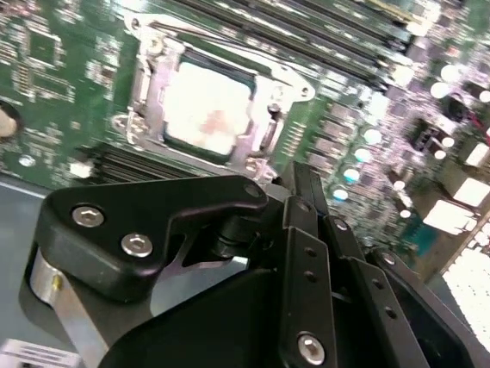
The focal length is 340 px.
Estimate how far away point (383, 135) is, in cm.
20.3
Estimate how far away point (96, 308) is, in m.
0.069
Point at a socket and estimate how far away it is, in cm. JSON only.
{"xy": [139, 85], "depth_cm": 18.6}
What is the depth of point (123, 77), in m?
0.189
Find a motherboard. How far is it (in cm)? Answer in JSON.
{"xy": [52, 51], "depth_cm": 18.3}
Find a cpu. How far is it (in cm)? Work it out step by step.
Location: (207, 112)
Endpoints: (165, 94), (246, 124)
Span in the image = √((246 − 165)² + (124 − 94)²) = 86 px
Actual span ≈ 4.7 cm
Distance from the camera = focal length × actual span / span in the image = 340 × 4.7 / 86 = 18.6 cm
